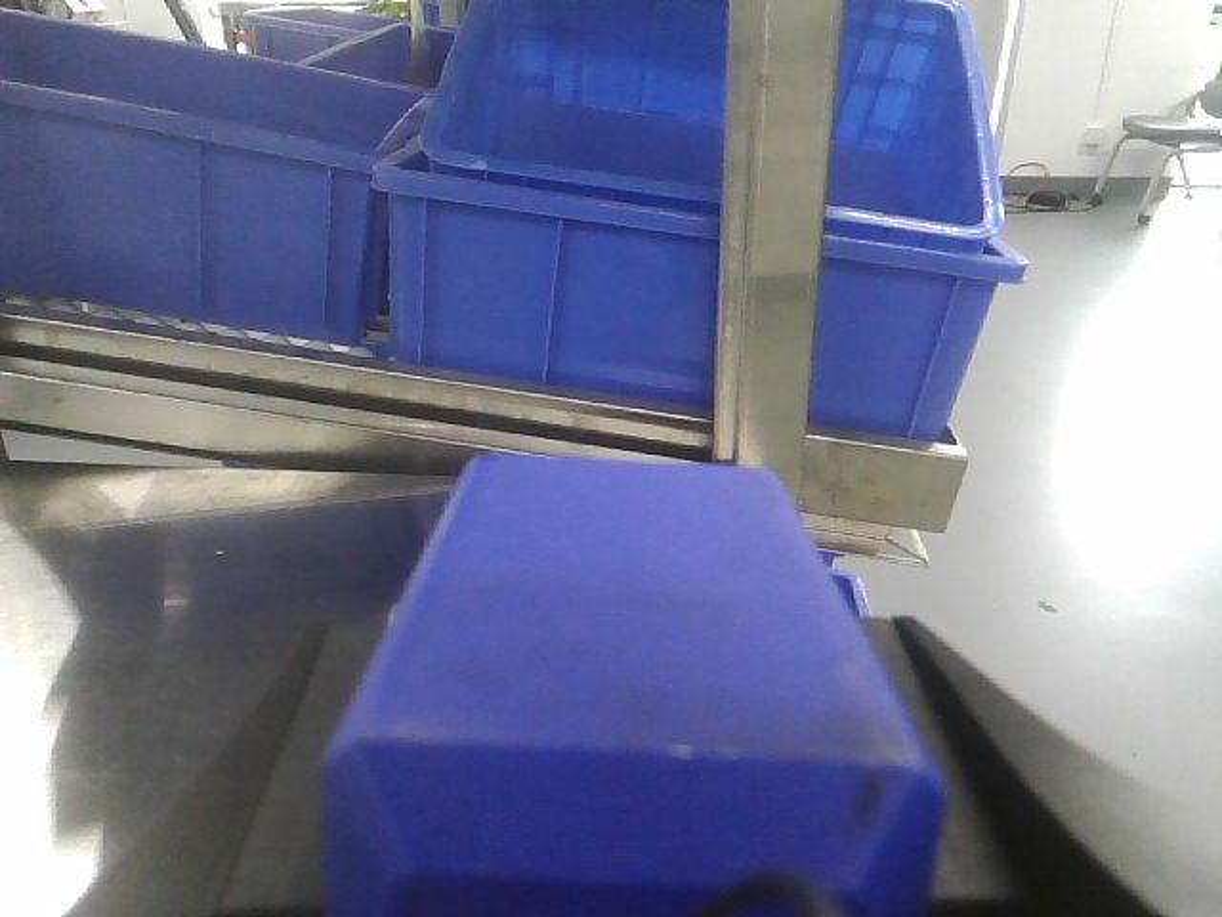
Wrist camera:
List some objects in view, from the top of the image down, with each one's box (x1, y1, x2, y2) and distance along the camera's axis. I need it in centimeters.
1. blue plastic bin: [422, 0, 1004, 252]; 95.2 cm
2. metal frame: [0, 0, 966, 562]; 70.7 cm
3. blue plastic bin: [0, 11, 422, 342]; 73.5 cm
4. blue plastic bin: [300, 23, 454, 86]; 107.8 cm
5. blue plastic bin: [374, 151, 1025, 441]; 70.8 cm

